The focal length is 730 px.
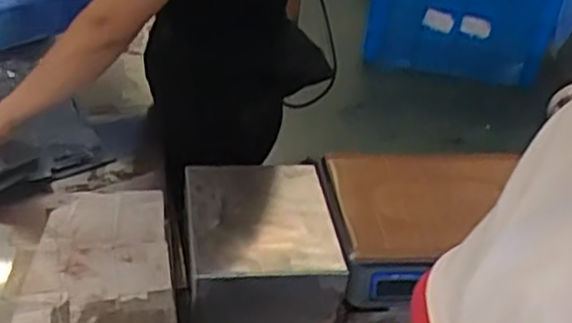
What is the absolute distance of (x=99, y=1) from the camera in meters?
1.039

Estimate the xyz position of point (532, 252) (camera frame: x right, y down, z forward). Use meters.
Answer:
(0.101, 0.037, 0.306)

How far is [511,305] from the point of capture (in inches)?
12.02

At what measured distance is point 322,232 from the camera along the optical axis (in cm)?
105.3

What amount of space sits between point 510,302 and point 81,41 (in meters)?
0.873

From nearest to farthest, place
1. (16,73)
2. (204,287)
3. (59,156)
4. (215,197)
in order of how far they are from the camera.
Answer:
1. (204,287)
2. (215,197)
3. (59,156)
4. (16,73)

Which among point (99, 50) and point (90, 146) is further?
point (90, 146)

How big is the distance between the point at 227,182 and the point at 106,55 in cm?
26.1

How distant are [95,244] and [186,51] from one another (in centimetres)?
36.2

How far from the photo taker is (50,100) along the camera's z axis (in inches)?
43.40

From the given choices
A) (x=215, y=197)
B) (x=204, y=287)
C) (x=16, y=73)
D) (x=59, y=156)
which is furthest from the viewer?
(x=16, y=73)

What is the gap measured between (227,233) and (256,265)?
0.066 meters

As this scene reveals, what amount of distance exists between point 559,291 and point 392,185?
2.652 feet

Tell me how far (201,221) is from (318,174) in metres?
0.209

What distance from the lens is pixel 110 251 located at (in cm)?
105.2

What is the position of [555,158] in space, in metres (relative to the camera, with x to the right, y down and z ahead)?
(0.112, -0.001, 0.313)

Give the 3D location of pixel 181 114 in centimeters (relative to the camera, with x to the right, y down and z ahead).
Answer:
(-19.3, -8.6, 135.5)

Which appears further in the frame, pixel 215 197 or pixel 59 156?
pixel 59 156

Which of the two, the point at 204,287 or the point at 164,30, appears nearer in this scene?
the point at 204,287

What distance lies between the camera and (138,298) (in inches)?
38.52

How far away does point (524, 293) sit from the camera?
0.300 metres

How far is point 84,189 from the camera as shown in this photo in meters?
1.150

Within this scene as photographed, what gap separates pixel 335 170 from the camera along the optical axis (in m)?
1.118
